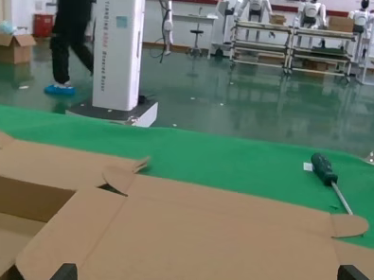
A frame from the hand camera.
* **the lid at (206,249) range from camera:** 36.5 cm
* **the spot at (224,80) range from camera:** 506.5 cm
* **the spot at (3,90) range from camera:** 371.3 cm
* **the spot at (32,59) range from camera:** 522.9 cm
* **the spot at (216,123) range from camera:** 339.7 cm
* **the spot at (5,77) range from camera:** 414.8 cm
